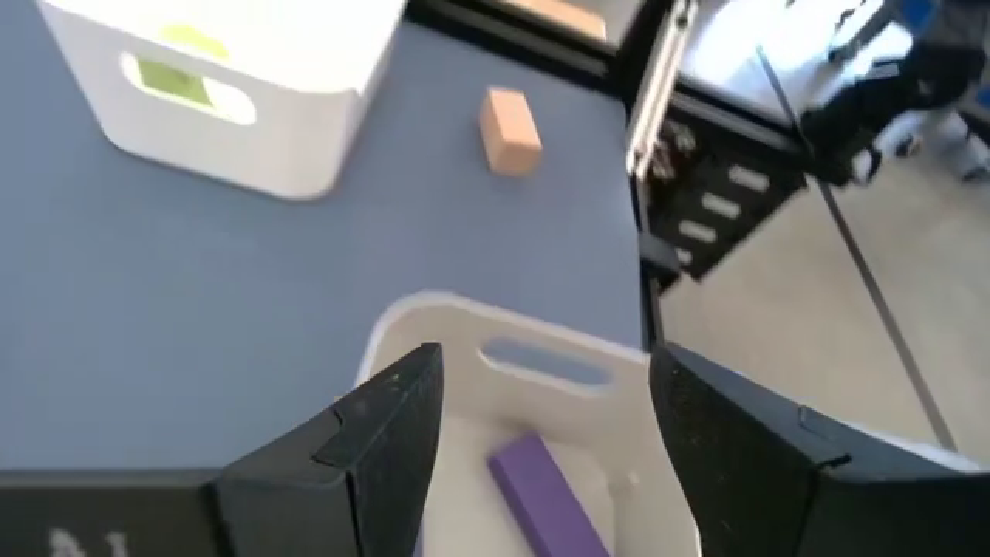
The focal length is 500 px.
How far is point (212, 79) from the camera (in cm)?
21.7
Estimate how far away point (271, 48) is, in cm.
34.4
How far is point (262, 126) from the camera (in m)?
0.24
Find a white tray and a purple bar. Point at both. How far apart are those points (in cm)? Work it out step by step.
White tray: pixel (279, 107), depth ~ 22.7 cm
Purple bar: pixel (543, 492), depth ~ 20.9 cm
Gap across the image ~ 20.6 cm
Depth gap = 22.7 - 20.9 = 1.8 cm
Total distance = sqrt(gap across the image**2 + depth gap**2) = sqrt(20.6**2 + 1.8**2) = 20.7 cm
